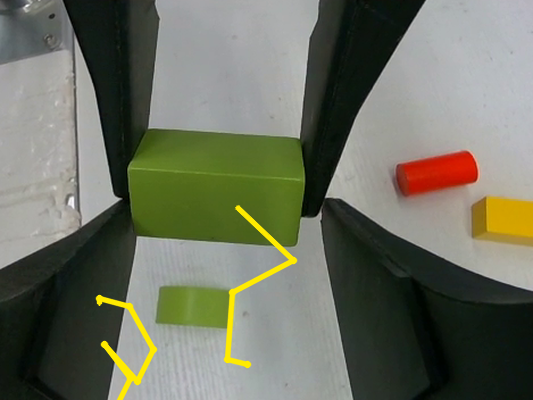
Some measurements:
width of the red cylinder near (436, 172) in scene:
2.3 centimeters
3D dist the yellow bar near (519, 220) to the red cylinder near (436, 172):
6.0 centimeters
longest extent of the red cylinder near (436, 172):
5.6 centimeters
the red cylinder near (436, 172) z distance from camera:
31.5 centimeters
